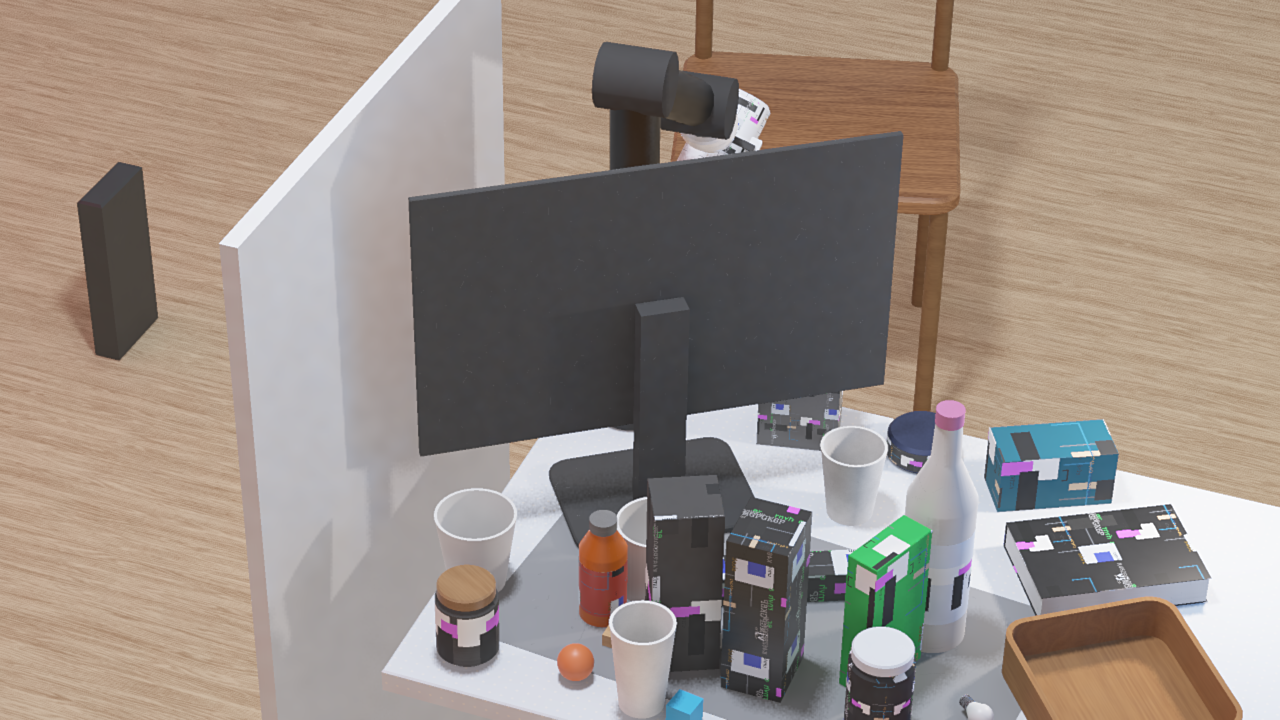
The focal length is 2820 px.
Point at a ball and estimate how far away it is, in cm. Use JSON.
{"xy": [575, 662], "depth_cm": 297.8}
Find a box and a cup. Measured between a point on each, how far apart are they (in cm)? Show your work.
Box: pixel (1050, 465), depth ≈ 321.3 cm
Cup: pixel (477, 530), depth ≈ 313.8 cm
Offset across the image ≈ 65.2 cm
Depth offset = 321.3 - 313.8 = 7.5 cm
Straight-line distance = √(offset across the image² + depth offset²) = √(65.2² + 7.5²) = 65.6 cm
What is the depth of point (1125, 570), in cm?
310.9
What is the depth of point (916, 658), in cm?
303.2
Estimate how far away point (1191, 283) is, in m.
4.85
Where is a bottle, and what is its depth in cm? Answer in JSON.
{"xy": [602, 569], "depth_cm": 302.6}
